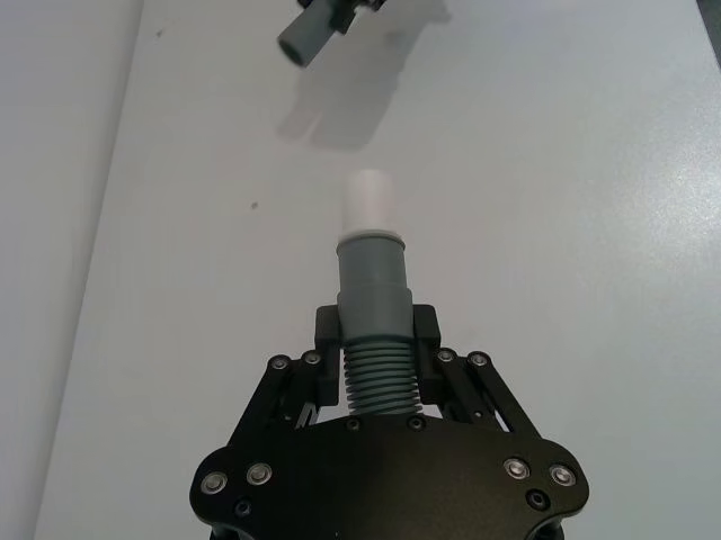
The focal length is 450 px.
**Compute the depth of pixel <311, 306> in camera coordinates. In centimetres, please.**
32.1 cm

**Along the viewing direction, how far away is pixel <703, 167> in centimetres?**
29.0 cm

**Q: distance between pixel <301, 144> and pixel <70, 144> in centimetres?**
24.7 cm

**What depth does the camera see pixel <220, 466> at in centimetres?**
11.3 cm

